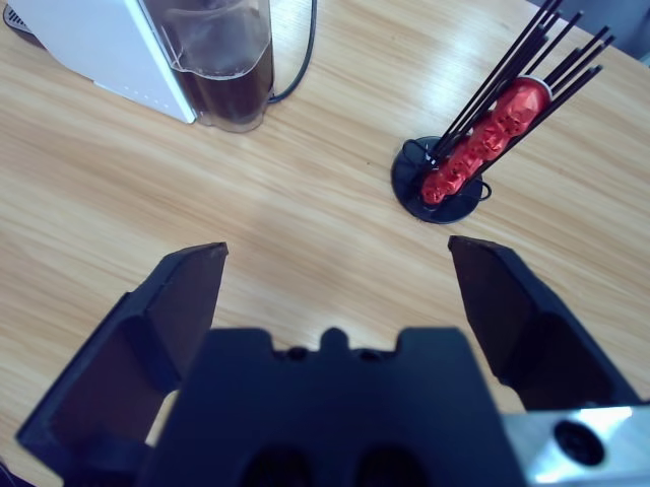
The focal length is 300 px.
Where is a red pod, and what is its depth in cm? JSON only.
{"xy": [524, 100], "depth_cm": 19.5}
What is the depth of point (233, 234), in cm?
32.1
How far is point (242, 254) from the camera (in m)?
0.318
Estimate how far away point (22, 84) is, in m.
0.325
